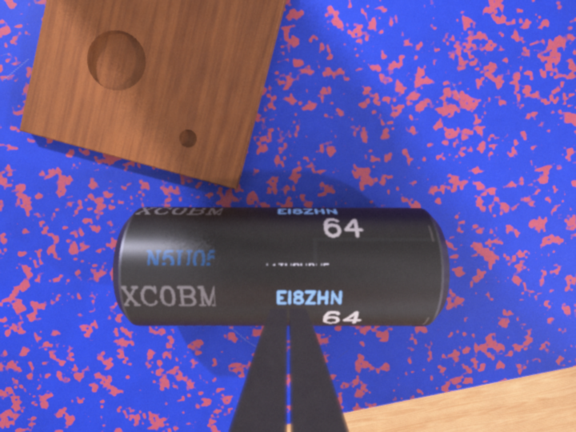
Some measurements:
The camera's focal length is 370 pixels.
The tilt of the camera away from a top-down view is 5°.
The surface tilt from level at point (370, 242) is 34°.
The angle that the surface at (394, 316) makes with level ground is 38°.
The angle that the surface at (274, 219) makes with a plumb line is 31°.
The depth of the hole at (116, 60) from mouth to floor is 4 mm.
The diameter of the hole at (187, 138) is 9 mm.
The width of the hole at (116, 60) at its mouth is 28 mm.
